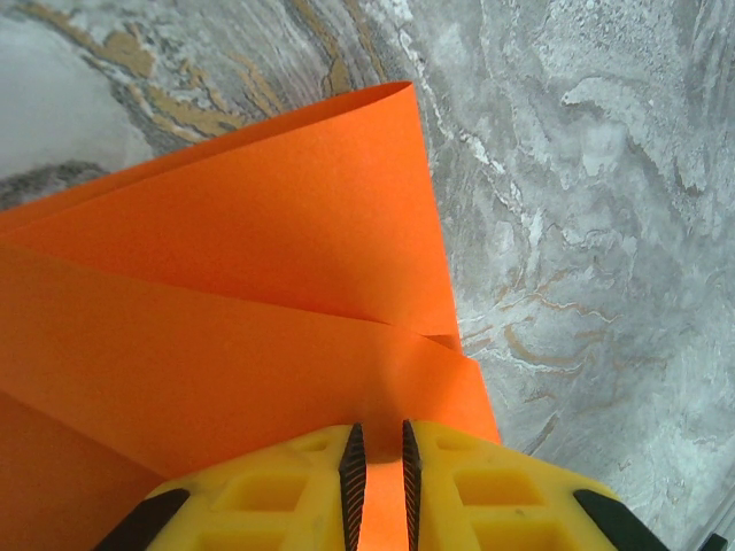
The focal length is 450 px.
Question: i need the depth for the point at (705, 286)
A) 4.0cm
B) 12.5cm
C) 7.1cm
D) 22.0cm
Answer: D

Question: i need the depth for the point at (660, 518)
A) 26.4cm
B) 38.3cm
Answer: A

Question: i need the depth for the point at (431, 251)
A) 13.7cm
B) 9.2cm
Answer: B

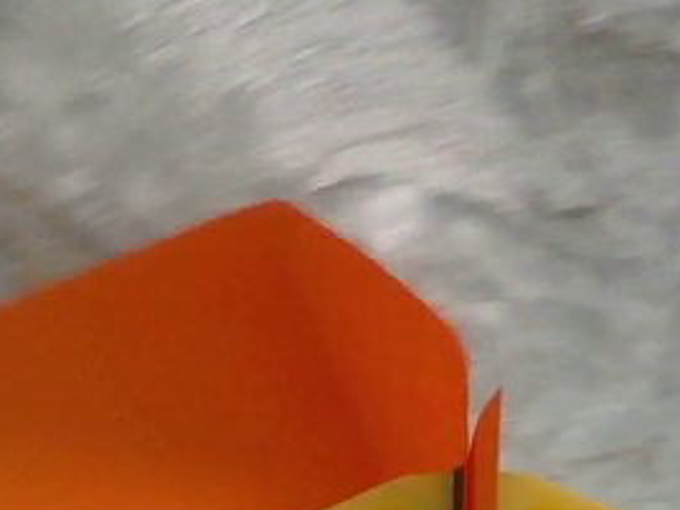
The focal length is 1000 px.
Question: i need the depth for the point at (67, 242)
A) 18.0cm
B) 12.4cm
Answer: A

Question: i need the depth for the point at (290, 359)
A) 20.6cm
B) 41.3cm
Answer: A

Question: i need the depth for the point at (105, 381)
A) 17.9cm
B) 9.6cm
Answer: A

